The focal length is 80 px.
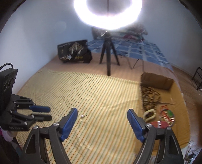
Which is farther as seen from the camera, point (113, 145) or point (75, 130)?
point (75, 130)

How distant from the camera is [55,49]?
57.8 centimetres

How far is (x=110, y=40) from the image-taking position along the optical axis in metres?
0.30

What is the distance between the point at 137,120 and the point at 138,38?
1.09 meters

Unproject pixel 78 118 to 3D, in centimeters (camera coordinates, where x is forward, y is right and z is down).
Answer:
(21.3, -6.7, 9.2)

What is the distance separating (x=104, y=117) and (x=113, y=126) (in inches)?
1.53

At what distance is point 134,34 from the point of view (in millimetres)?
775

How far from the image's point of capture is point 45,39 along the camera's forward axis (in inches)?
17.10

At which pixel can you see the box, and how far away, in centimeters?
(157,80), 24.7 centimeters

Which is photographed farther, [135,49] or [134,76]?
[135,49]

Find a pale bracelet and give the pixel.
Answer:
(149,115)

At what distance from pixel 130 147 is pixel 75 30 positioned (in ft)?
3.38

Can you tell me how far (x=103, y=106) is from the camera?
0.778ft

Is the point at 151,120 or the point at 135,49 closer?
the point at 151,120

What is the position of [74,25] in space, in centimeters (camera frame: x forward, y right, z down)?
(62.6, -30.2, -69.9)

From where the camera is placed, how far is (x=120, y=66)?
1.332 ft

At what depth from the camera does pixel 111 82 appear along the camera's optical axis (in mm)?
312

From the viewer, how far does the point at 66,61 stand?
0.48 metres

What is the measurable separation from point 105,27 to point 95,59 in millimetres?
252
